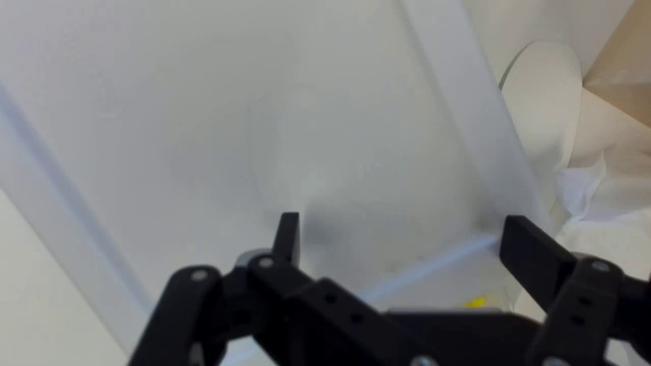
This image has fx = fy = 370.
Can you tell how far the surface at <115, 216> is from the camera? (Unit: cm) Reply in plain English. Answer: 16.0 centimetres or so.
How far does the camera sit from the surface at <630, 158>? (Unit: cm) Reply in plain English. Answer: The camera is 26.1 centimetres from the surface at <630, 158>.
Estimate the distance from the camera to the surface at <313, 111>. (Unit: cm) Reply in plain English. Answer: Somewhere near 15.7 centimetres.
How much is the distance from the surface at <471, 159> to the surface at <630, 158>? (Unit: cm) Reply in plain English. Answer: approx 18.2 centimetres
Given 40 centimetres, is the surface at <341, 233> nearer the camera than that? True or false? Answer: true
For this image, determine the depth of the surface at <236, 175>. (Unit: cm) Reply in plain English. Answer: Estimated at 16.0 centimetres.
